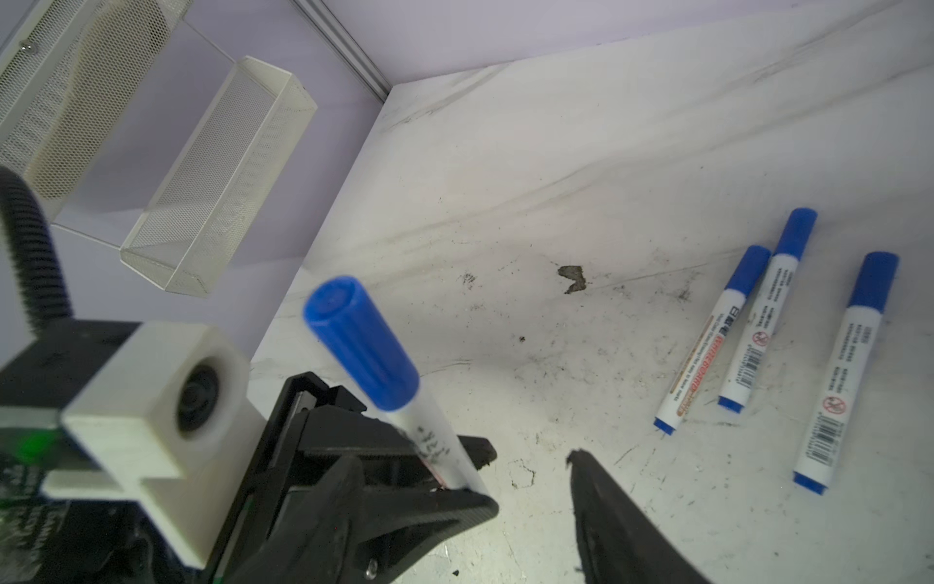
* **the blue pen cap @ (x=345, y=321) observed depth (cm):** 7
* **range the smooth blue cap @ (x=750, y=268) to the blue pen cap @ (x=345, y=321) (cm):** 28
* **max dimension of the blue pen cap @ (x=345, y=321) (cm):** 3
